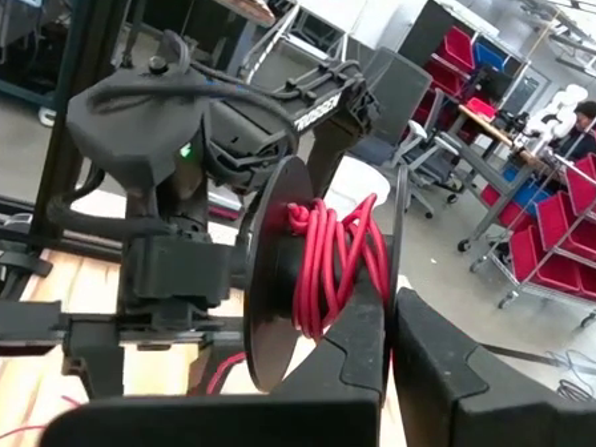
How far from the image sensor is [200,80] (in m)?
0.27

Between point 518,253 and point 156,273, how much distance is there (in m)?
3.41

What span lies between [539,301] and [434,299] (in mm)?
1420

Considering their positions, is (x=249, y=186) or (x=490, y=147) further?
(x=490, y=147)

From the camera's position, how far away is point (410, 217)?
147.22 inches

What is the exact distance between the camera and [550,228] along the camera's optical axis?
2.98m

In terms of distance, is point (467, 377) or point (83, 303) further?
point (83, 303)

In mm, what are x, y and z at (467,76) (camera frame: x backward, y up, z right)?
(-4569, 1624, 1875)

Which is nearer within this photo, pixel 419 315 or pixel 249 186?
pixel 419 315

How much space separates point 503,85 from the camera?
465.0 cm

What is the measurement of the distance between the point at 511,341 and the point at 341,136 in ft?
8.95

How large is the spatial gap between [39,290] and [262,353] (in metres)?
0.58

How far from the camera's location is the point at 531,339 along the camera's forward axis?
113.00 inches

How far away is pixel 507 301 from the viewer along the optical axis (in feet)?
10.10

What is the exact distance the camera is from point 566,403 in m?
0.03

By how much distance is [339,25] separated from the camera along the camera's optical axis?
4.81 meters

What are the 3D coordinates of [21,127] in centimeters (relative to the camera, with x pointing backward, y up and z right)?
(-223.4, 46.6, -132.2)

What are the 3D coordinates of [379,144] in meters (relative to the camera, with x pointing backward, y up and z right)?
(-3.088, 0.575, 0.602)

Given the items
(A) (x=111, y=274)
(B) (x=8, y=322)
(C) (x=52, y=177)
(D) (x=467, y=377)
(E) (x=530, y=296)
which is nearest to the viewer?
(D) (x=467, y=377)

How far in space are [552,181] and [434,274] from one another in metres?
1.23

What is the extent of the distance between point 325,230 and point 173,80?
18.1 centimetres

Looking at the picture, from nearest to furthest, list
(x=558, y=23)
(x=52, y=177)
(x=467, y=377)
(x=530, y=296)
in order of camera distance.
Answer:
(x=467, y=377)
(x=52, y=177)
(x=530, y=296)
(x=558, y=23)

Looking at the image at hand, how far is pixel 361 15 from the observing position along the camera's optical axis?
4760 mm
